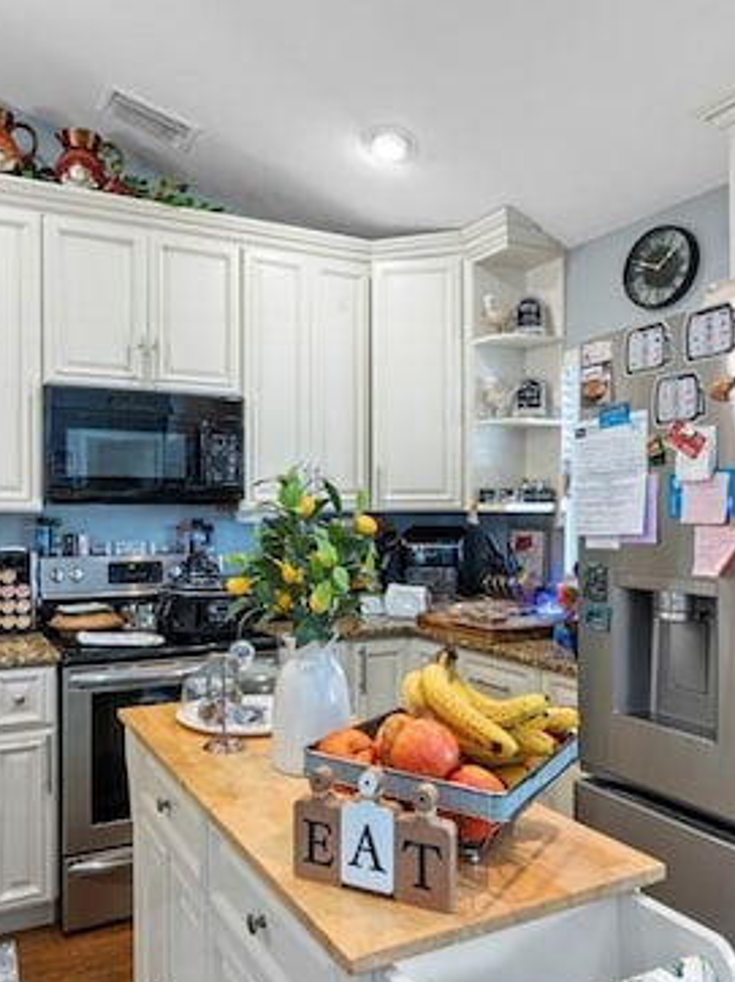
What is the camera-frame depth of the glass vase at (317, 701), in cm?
139.8
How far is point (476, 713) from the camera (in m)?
1.191
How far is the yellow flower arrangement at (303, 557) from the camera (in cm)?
139.2
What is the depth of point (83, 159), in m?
3.070
